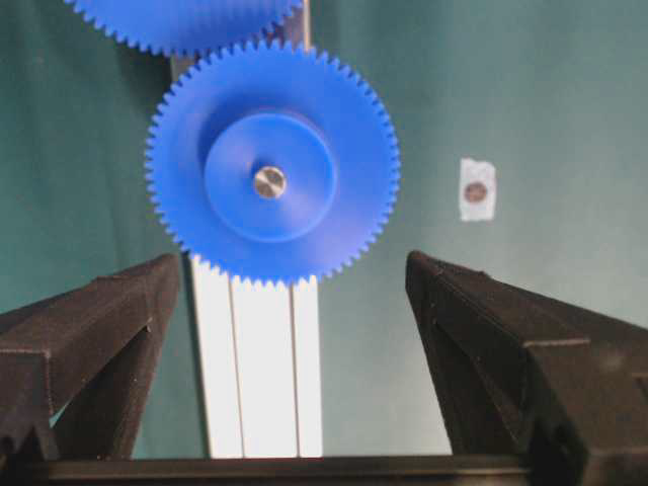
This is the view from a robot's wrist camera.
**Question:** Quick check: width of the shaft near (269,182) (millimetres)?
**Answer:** Just about 12 millimetres.

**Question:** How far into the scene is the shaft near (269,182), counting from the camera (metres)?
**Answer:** Close to 0.25 metres.

